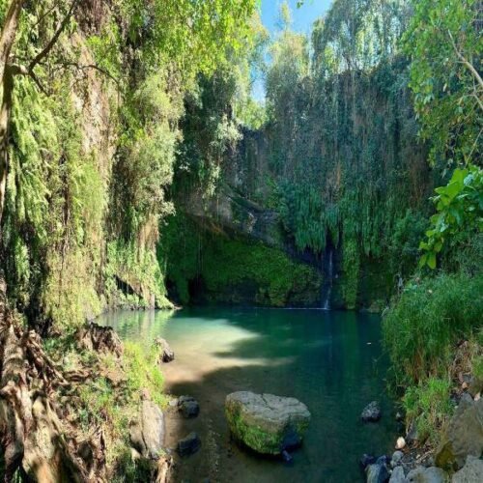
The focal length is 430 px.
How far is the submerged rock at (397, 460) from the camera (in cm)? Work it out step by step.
Edges: (399, 450), (393, 467)
Actual size ≈ 20.7 cm
Apparent size = √((399 - 393)² + (467 - 450)²) = 18 px
Distance from the camera = focal length · actual size / apparent size = 430 · 20.7 / 18 = 494.5 cm
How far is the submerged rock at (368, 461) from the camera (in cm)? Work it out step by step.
Edges: (360, 465), (374, 455)
Actual size ≈ 20.0 cm
Apparent size = √((374 - 360)² + (465 - 455)²) = 17 px
Distance from the camera = focal length · actual size / apparent size = 430 · 20.0 / 17 = 505.9 cm
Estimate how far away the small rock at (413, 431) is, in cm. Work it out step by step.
Edges: (410, 423), (414, 442)
Actual size ≈ 24.0 cm
Apparent size = √((414 - 410)² + (442 - 423)²) = 19 px
Distance from the camera = focal length · actual size / apparent size = 430 · 24.0 / 19 = 543.2 cm
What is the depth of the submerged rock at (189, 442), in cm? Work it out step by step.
Edges: (176, 452), (199, 436)
Actual size ≈ 33.7 cm
Apparent size = √((199 - 176)² + (452 - 436)²) = 28 px
Distance from the camera = focal length · actual size / apparent size = 430 · 33.7 / 28 = 517.5 cm
